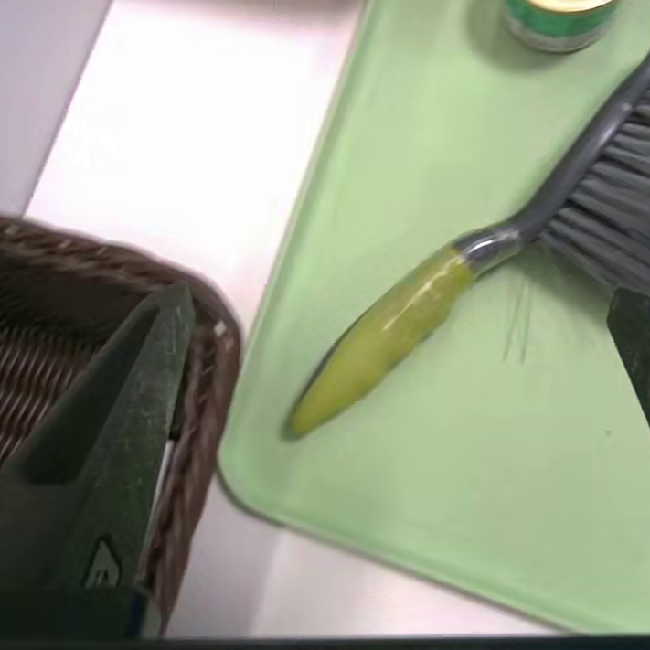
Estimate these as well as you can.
To sit at the horizontal centre of the frame, the green tray at pixel x=483, y=477 should move left.
In image terms, the vertical direction the green handle must move to reach the green tray at pixel x=483, y=477 is down.
